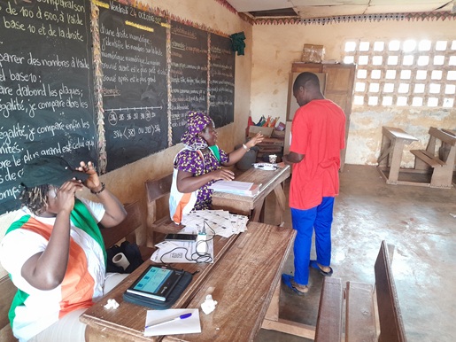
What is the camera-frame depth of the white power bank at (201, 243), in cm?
179.9
